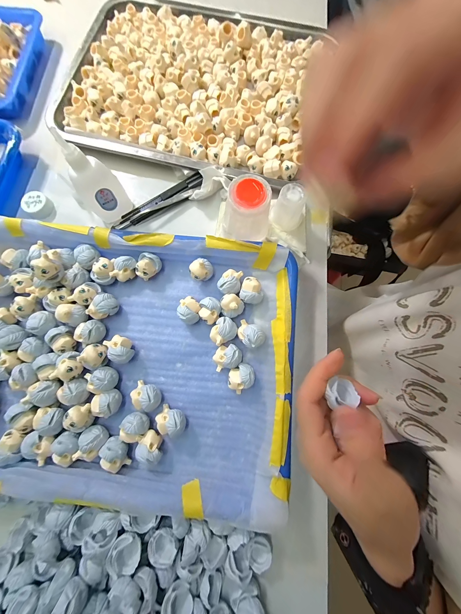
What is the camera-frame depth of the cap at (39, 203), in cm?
26.1
